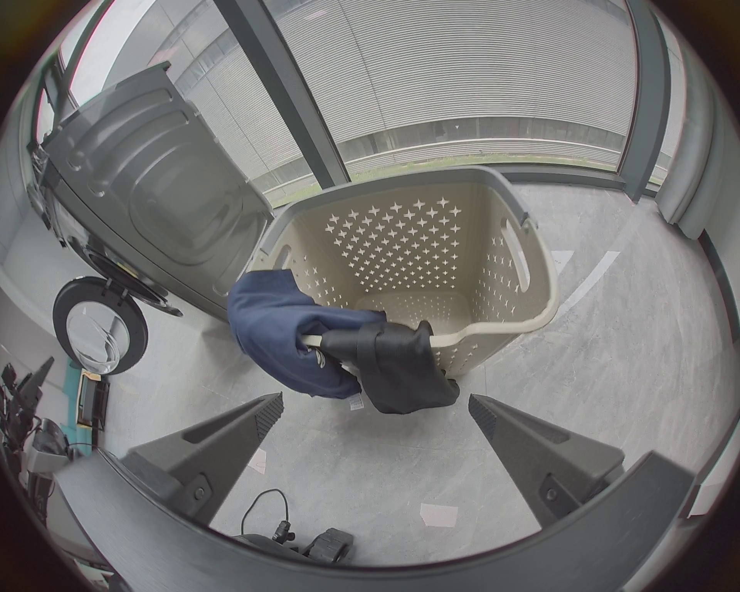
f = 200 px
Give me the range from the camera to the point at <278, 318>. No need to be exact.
Roughly 8 in from the viewpoint.
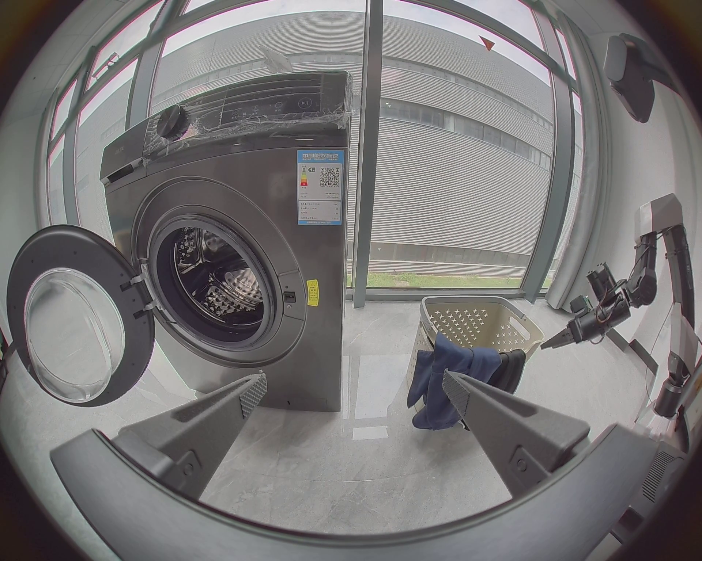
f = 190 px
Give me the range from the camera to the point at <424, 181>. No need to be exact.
Roughly 38 in from the viewpoint.
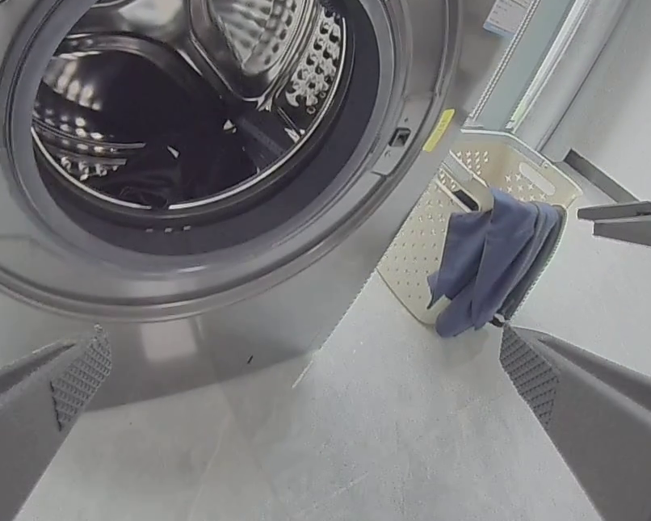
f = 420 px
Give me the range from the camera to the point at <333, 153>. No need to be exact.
Roughly 17 in from the viewpoint.
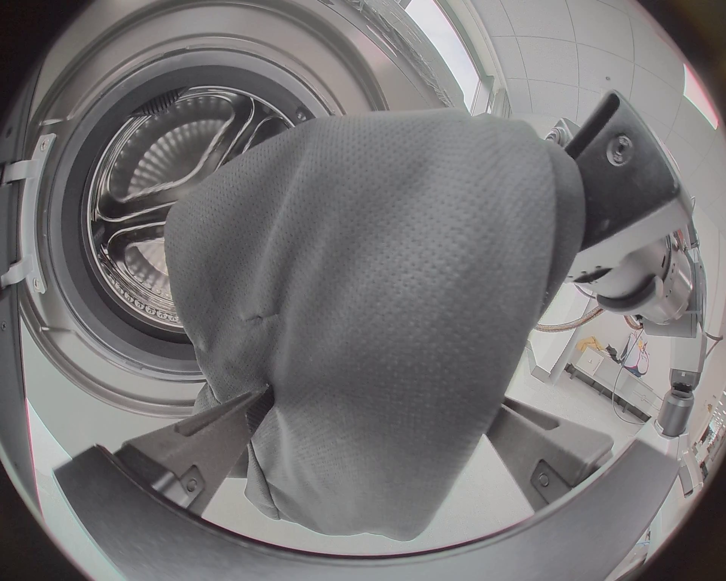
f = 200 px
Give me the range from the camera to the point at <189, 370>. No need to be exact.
Roughly 6 in from the viewpoint.
